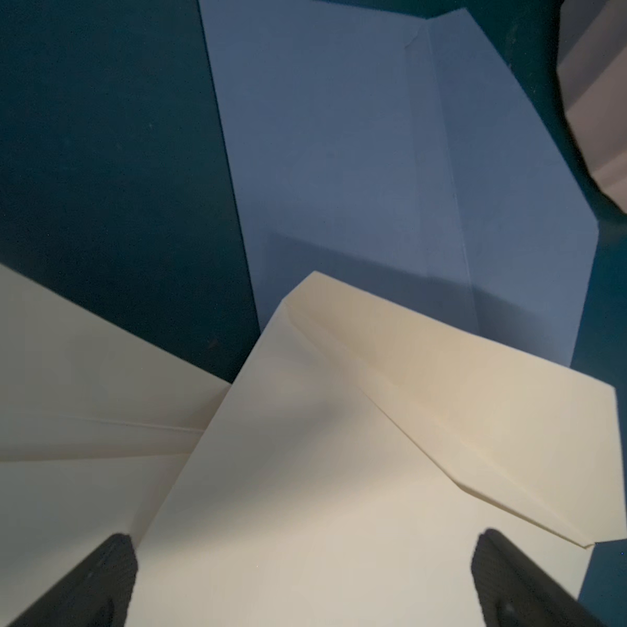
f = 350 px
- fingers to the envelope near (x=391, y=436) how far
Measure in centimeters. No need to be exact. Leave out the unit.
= 6
